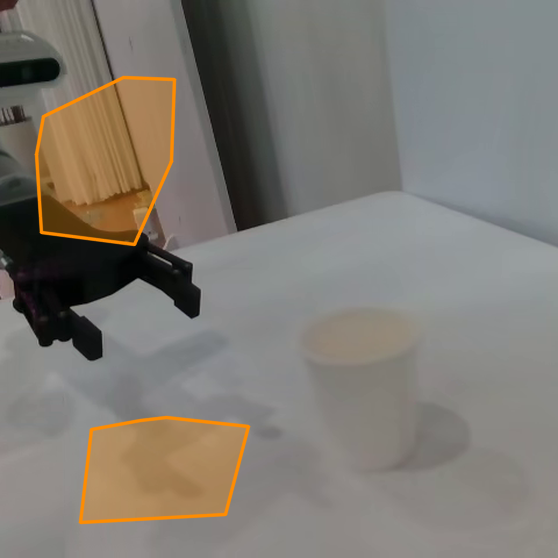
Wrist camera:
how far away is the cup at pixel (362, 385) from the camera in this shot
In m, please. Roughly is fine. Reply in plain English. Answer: The z-distance from the camera to the cup at pixel (362, 385) is 0.39 meters.
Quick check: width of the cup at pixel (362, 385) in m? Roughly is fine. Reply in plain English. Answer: The width of the cup at pixel (362, 385) is 0.06 meters.
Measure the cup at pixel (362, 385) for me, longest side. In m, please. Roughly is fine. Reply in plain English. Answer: The longest visible dimension of the cup at pixel (362, 385) is 0.10 meters.
